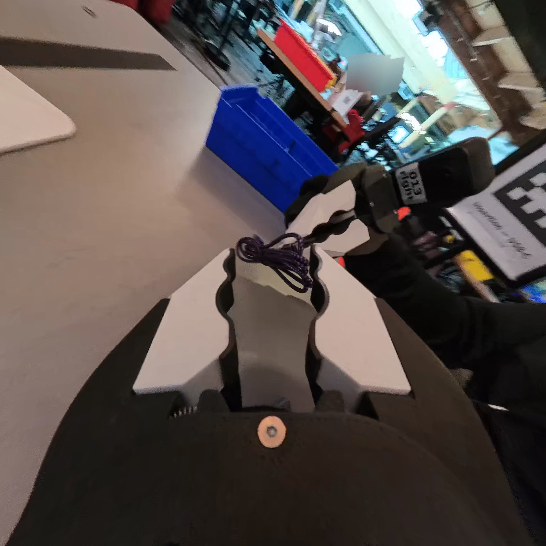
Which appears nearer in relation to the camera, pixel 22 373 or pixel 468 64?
pixel 22 373

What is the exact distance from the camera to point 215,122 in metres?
0.419

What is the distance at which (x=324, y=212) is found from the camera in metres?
0.204

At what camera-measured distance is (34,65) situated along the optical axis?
0.993 feet

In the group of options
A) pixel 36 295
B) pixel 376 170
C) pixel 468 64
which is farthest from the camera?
pixel 468 64

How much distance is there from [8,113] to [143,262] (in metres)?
0.210

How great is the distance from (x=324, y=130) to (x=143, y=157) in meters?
2.293

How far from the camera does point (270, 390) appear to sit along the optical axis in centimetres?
26.9

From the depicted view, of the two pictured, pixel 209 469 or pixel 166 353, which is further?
pixel 166 353

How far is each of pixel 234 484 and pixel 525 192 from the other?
0.707m

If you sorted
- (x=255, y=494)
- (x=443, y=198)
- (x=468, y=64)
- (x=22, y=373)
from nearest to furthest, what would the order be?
1. (x=255, y=494)
2. (x=22, y=373)
3. (x=443, y=198)
4. (x=468, y=64)

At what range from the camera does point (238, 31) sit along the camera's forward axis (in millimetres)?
4656

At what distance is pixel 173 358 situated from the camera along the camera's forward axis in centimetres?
6.9

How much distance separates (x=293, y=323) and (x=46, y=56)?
521mm

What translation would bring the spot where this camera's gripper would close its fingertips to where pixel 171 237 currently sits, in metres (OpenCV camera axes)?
(-0.132, -0.031, 0.144)

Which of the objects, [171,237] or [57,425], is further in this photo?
[171,237]

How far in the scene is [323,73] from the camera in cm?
141.8

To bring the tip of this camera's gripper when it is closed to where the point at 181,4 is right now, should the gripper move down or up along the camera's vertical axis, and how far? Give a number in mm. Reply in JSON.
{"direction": "up", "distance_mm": 3674}

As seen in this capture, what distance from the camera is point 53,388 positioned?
16.6cm

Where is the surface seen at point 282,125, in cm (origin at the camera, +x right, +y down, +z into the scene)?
(2.4, -36.7, 56.8)

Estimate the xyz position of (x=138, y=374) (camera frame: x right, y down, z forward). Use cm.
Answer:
(-3.8, 2.9, 6.5)

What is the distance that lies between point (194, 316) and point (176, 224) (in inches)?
10.32

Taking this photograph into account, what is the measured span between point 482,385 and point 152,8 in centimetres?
377.2

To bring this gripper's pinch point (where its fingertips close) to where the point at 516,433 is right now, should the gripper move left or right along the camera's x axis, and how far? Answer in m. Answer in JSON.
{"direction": "right", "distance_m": 0.302}

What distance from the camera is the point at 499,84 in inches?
182.54

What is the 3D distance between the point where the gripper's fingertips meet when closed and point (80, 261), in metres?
0.195

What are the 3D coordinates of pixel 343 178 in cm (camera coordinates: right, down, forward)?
(6.8, -9.0, 21.8)
